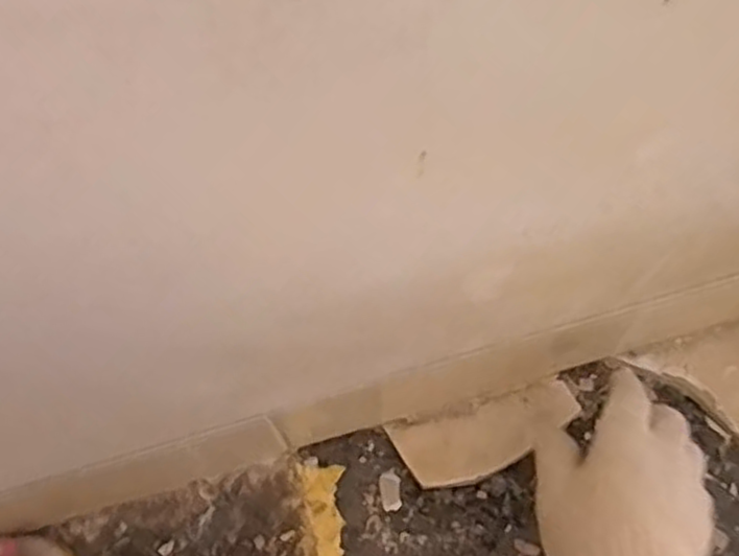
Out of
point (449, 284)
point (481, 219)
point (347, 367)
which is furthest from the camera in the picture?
point (347, 367)

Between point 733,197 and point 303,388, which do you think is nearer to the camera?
point 733,197

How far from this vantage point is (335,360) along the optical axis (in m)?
0.42

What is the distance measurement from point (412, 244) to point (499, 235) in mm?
43

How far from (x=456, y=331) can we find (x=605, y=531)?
5.23 inches

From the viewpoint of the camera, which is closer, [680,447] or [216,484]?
[680,447]

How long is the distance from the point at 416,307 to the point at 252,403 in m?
0.12

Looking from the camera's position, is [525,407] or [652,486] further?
[525,407]

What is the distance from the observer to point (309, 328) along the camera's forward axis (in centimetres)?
37.9

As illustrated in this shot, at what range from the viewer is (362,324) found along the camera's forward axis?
39.3 centimetres

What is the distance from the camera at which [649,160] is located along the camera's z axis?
330 mm

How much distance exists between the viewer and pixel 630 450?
43.2 centimetres

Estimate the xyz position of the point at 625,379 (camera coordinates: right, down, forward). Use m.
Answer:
(0.159, 0.063, 0.477)

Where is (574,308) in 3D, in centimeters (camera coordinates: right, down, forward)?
(12.6, 1.9, 47.3)

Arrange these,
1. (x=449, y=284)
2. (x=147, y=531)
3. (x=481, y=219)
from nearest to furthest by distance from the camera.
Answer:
(x=481, y=219), (x=449, y=284), (x=147, y=531)

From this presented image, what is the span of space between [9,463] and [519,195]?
0.31m

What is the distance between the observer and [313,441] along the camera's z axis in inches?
22.42

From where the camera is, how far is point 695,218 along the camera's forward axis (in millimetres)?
405

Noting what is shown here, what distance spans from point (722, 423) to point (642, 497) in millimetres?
200

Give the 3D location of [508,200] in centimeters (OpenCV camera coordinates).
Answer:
(6.0, -3.3, 32.8)

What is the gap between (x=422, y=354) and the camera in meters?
0.46

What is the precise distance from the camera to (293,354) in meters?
0.40

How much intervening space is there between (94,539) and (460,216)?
15.48 inches
